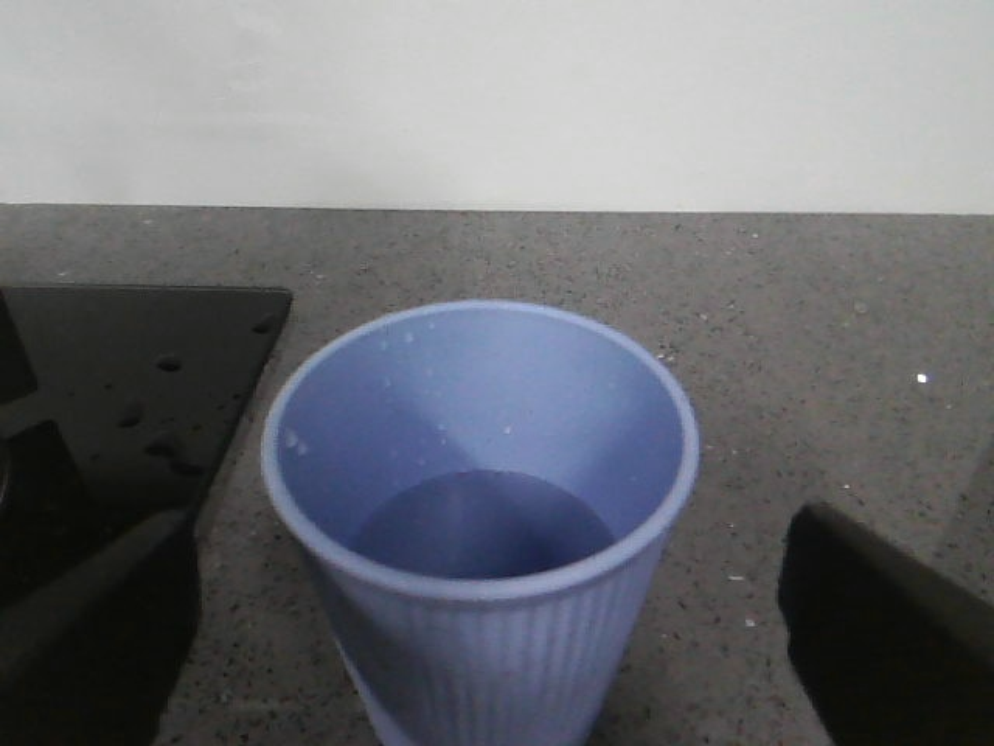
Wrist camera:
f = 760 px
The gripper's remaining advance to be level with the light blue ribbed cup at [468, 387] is 8.0 centimeters.
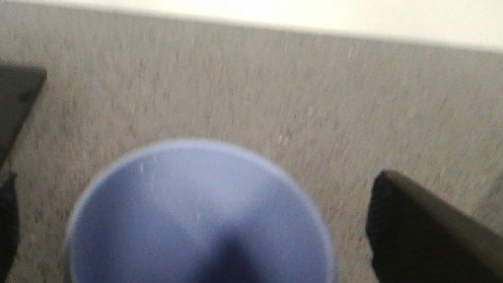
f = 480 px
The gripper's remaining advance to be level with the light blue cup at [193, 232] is 5.8 centimeters.
